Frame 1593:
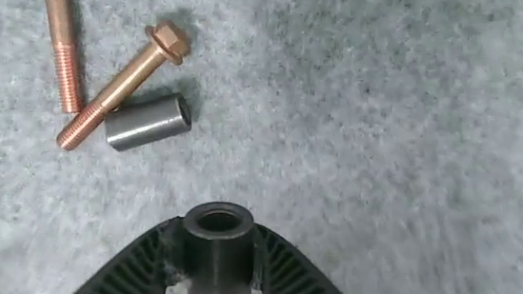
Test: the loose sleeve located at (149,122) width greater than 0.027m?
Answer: No
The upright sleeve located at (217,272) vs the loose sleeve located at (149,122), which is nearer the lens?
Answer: Pretty sure it's the upright sleeve.
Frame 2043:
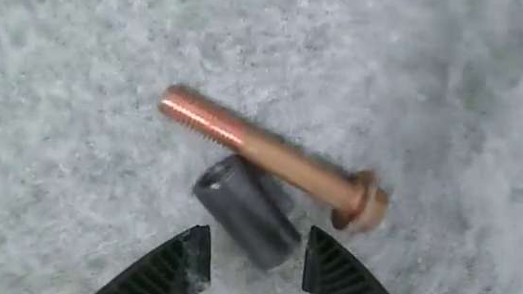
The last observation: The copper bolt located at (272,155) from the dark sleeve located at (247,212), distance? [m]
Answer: That's roughly 0.02m.
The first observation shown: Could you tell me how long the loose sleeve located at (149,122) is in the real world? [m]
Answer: I'd guess 0.04m.
